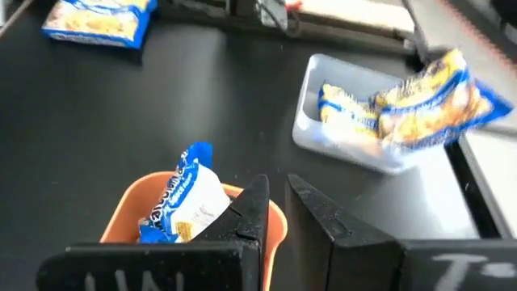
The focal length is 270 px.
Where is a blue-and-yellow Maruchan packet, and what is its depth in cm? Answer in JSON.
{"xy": [347, 113], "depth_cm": 37.8}
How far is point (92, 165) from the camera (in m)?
0.31
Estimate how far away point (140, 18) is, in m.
0.41
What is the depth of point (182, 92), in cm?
38.7
